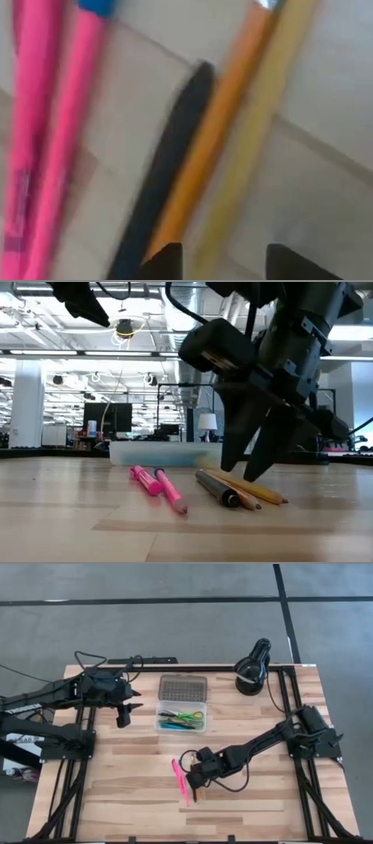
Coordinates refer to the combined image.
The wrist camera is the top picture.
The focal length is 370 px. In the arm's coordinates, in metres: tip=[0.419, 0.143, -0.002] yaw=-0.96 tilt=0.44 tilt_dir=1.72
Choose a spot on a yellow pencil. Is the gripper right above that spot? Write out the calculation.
Yellow pencil: at (252, 145)
Where the gripper would land: (234, 248)
Error right in the picture ≈ 0.006 m
Error up in the picture ≈ 0.033 m
Picture right, in the arm's axes = (cos(yaw), sin(yaw)) = (cos(-0.96), sin(-0.96)) = (0.574, -0.819)
Picture up, in the arm's axes = (-sin(yaw), cos(yaw)) = (0.819, 0.574)
Move = error right × picture right + error up × picture up = 0.006 × (0.574, -0.819) + 0.033 × (0.819, 0.574) = (0.030, 0.014) m
Target = tip + move = (0.419, 0.143) + (0.030, 0.014) = (0.449, 0.157) m
Length of the move = √(0.030² + 0.014²) = 0.033 m
Lined up (within 0.02 m)? 0.033 ≥ 0.02, so no
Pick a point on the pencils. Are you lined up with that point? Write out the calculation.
Pencils: at (222, 111)
Where the gripper would land: (234, 248)
Error right in the picture ≈ -0.003 m
Error up in the picture ≈ 0.043 m
Picture right, in the arm's axes = (cos(yaw), sin(yaw)) = (cos(-0.96), sin(-0.96)) = (0.574, -0.819)
Picture up, in the arm's axes = (-sin(yaw), cos(yaw)) = (0.819, 0.574)
Move = error right × picture right + error up × picture up = -0.003 × (0.574, -0.819) + 0.043 × (0.819, 0.574) = (0.033, 0.027) m
Target = tip + move = (0.419, 0.143) + (0.033, 0.027) = (0.452, 0.170) m
Length of the move = √(0.033² + 0.027²) = 0.043 m
Lined up (within 0.02 m)? 0.043 ≥ 0.02, so no
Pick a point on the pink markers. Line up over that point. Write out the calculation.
Pink markers: at (30, 111)
Where the gripper would land: (234, 248)
Error right in the picture ≈ -0.073 m
Error up in the picture ≈ 0.044 m
Picture right, in the arm's axes = (cos(yaw), sin(yaw)) = (cos(-0.96), sin(-0.96)) = (0.574, -0.819)
Picture up, in the arm's axes = (-sin(yaw), cos(yaw)) = (0.819, 0.574)
Move = error right × picture right + error up × picture up = -0.073 × (0.574, -0.819) + 0.044 × (0.819, 0.574) = (-0.006, 0.085) m
Target = tip + move = (0.419, 0.143) + (-0.006, 0.085) = (0.413, 0.228) m
Length of the move = √((-0.006)² + 0.085²) = 0.085 m
Lined up before moving (within 0.02 m)? 0.085 ≥ 0.02, so no
